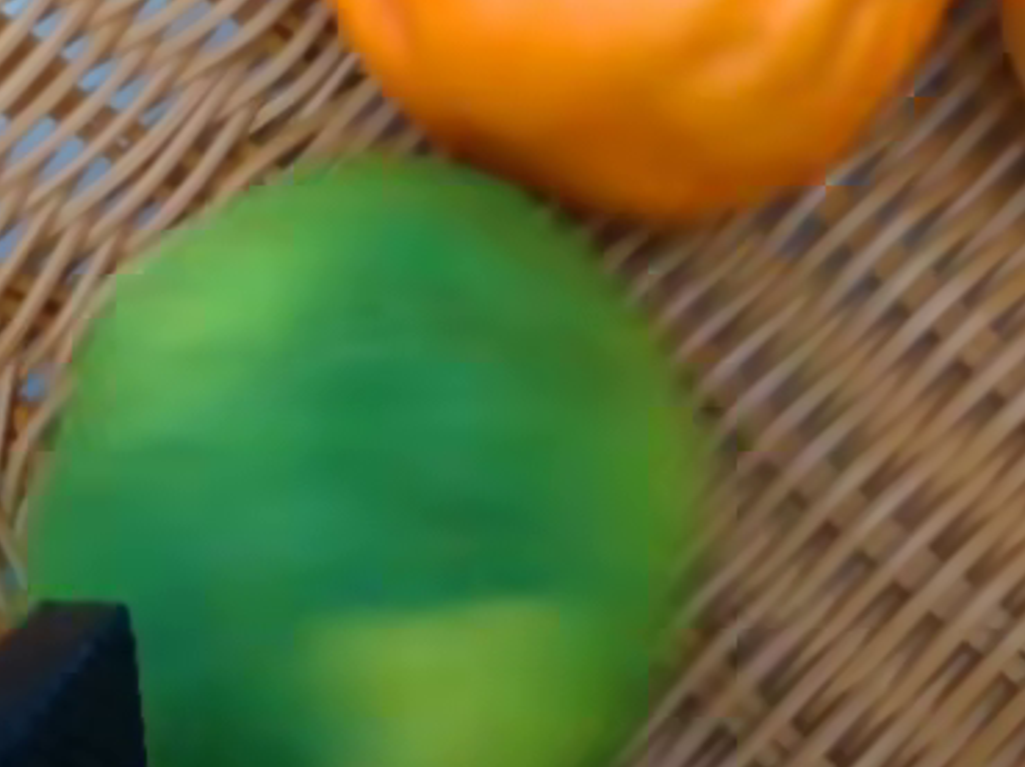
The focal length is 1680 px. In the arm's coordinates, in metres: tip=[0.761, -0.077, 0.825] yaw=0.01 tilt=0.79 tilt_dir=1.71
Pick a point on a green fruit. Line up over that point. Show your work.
Green fruit: at (367, 521)
Where the gripper would land: (643, 679)
Error right in the picture ≈ -0.021 m
Error up in the picture ≈ 0.011 m
Picture right, in the arm's axes = (cos(yaw), sin(yaw)) = (cos(0.01), sin(0.01)) = (1.000, 0.010)
Picture up, in the arm's axes = (-sin(yaw), cos(yaw)) = (-0.010, 1.000)
Move = error right · picture right + error up · picture up = -0.021 · (1.000, 0.010) + 0.011 · (-0.010, 1.000) = (-0.021, 0.011) m
New position = tip + move = (0.761, -0.077) + (-0.021, 0.011) = (0.740, -0.066) m
Distance to move = √((-0.021)² + 0.011²) = 0.024 m
Already lined up (within 0.02 m)? 0.024 ≥ 0.02, so no
